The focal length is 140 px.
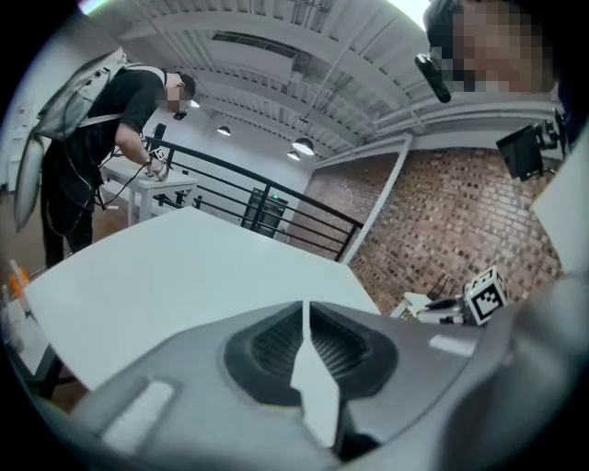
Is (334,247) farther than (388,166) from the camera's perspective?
Yes

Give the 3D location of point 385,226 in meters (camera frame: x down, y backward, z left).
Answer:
(-0.087, -1.644, -1.144)

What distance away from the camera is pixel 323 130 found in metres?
3.242

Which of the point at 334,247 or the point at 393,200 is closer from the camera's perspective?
the point at 393,200

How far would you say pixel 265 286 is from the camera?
0.999ft

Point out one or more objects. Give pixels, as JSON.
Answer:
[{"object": "person", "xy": [102, 139]}]

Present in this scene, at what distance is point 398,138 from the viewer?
1556 mm

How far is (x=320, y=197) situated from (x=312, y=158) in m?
2.065

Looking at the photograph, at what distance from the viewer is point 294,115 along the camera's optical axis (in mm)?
3018

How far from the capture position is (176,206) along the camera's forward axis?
5.057 ft

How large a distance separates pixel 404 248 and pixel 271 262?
5.003ft

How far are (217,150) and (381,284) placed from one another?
609.4cm

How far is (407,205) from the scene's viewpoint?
140.7 centimetres

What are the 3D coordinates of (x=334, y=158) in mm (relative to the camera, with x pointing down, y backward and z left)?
(-2242, -3785, -1095)

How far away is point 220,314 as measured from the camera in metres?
0.192

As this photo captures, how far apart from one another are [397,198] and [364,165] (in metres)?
1.310

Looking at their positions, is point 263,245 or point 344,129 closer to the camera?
point 263,245

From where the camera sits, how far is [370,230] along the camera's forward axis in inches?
73.68
